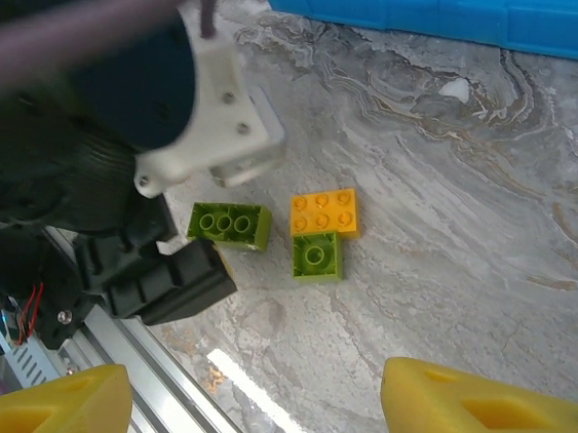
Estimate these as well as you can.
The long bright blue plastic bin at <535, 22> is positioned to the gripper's right.
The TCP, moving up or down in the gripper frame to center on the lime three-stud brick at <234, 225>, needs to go 58 mm down.
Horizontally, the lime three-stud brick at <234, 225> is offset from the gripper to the left.
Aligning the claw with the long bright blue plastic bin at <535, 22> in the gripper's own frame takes 169 mm right and 82 mm up.
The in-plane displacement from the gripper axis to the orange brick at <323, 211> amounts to 52 mm right and 39 mm down.
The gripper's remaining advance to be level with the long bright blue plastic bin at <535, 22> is 197 mm.
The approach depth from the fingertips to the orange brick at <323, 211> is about 193 mm.
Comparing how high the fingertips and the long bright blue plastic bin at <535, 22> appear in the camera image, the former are lower.
